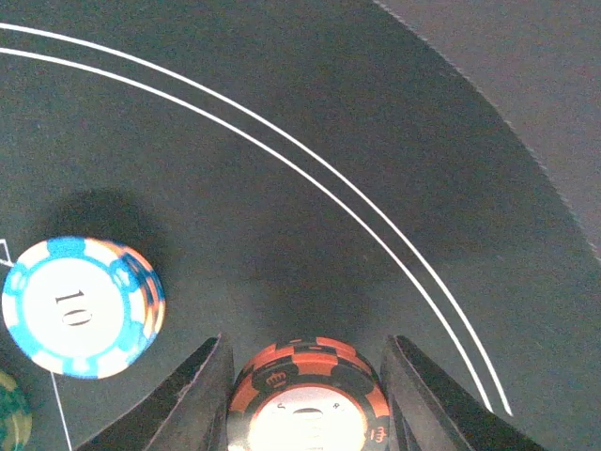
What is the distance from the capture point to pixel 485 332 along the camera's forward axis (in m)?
0.121

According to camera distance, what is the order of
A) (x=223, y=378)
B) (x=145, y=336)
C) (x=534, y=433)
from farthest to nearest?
(x=534, y=433)
(x=145, y=336)
(x=223, y=378)

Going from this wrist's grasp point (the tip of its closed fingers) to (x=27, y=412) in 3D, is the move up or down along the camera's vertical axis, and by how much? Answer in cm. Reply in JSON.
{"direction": "down", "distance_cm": 2.7}

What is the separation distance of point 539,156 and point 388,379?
0.089 metres

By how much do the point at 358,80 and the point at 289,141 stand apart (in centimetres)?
2.7

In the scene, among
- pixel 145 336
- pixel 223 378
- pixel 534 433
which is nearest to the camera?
pixel 223 378

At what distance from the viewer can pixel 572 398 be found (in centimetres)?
12.5

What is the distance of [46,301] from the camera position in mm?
102

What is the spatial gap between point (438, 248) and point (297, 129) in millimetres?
58

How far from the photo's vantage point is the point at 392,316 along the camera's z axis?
0.120m

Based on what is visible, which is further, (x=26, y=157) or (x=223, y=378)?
(x=26, y=157)

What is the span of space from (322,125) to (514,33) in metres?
0.064

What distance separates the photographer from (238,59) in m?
0.107

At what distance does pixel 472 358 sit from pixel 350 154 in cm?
7.9

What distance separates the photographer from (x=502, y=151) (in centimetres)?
11.3

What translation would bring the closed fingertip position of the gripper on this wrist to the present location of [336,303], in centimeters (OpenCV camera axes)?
(1.0, -0.8, 2.3)

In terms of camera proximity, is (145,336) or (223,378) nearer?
(223,378)

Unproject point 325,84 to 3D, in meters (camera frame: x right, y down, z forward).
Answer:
(0.009, -0.042, 0.109)

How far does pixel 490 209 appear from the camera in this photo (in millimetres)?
115

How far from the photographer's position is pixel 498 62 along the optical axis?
0.360ft

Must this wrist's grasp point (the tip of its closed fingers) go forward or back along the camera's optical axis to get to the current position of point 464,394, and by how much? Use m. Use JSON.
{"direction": "back", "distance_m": 0.034}

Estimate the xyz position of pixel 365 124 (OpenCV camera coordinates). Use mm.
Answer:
(21, -31, 111)

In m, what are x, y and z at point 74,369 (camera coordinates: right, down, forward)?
(-0.064, 0.041, 0.104)

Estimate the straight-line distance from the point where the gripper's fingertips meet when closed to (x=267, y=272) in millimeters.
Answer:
31

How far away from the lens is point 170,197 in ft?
0.370
